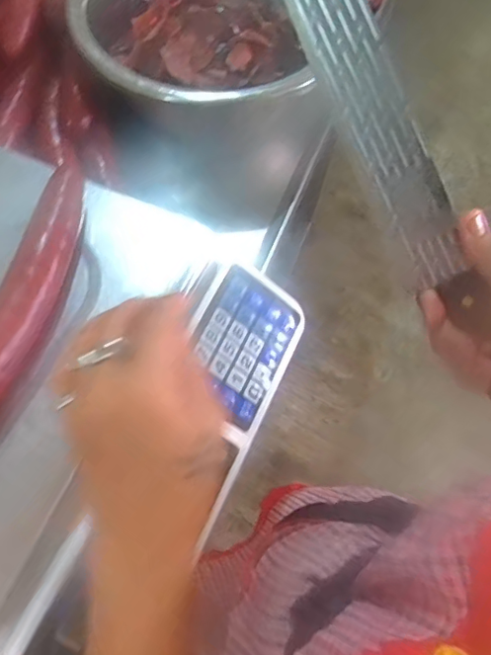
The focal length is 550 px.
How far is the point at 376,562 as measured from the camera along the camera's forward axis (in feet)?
0.990

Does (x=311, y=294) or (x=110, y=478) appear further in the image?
(x=311, y=294)

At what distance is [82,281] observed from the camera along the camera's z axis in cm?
40.2

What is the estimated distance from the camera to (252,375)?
0.447 metres

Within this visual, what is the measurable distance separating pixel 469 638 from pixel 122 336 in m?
0.192

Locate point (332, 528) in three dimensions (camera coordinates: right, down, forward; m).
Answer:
(0.062, 0.146, 0.416)

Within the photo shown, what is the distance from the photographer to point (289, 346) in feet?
1.558

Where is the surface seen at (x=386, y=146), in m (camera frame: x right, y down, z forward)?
(0.082, -0.107, 0.329)

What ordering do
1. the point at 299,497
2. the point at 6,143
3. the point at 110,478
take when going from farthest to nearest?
the point at 299,497
the point at 6,143
the point at 110,478

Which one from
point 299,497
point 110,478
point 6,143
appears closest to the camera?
point 110,478

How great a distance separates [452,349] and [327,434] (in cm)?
103.9

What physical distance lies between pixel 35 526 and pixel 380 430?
3.813 feet

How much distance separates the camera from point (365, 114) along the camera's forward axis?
32.3 cm

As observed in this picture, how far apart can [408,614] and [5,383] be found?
0.872ft

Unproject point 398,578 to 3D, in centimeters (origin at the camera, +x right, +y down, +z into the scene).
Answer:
(7.5, 12.5, 28.7)

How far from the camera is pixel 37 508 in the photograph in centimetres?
34.9

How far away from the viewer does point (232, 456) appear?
420mm

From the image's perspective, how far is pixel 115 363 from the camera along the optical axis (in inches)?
9.79

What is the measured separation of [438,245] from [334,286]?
48.45 inches

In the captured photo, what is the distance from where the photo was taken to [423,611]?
270mm

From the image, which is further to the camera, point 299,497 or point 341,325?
point 341,325

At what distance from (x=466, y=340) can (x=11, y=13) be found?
516 millimetres

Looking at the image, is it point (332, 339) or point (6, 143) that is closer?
point (6, 143)
